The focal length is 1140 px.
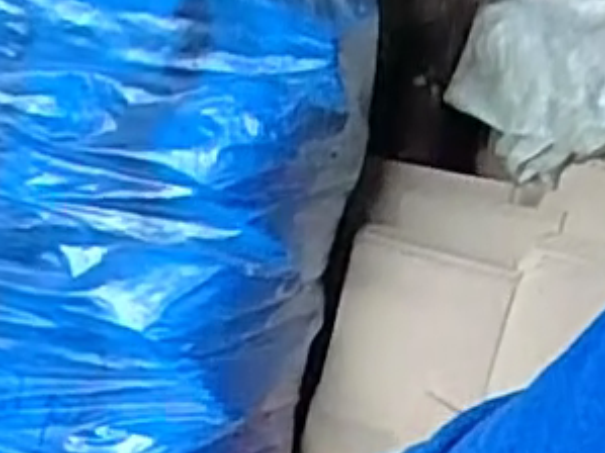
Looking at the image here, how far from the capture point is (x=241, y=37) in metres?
0.573

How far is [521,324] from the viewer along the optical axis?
0.717 metres

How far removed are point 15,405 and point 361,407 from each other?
0.702ft

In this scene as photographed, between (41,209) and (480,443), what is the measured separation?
1.195 ft

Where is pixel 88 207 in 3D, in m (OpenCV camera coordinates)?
(-0.116, -0.010, 0.609)

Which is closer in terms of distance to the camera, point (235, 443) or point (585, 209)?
point (235, 443)

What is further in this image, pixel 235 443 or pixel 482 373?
pixel 482 373

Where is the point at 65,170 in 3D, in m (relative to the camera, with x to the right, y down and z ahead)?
(-0.127, -0.030, 0.606)

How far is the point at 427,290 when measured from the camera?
70.5 cm

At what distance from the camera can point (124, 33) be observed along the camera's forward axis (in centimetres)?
57.7

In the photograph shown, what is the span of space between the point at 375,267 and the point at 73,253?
0.622ft

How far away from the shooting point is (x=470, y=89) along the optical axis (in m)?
0.725

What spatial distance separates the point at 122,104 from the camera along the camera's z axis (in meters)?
0.597

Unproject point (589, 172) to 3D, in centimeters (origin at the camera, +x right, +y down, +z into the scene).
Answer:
(18.4, -3.4, 73.2)

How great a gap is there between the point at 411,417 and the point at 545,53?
24.3 centimetres

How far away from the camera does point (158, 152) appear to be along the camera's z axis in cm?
58.8

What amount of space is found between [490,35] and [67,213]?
303 mm

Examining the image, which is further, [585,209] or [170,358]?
[585,209]

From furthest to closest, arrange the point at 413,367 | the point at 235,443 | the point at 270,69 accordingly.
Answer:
1. the point at 413,367
2. the point at 235,443
3. the point at 270,69

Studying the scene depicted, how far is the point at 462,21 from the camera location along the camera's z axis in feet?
2.420

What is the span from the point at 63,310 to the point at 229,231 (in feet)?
0.355

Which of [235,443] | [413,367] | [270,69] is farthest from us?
[413,367]

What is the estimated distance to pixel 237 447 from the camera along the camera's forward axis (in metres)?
0.649
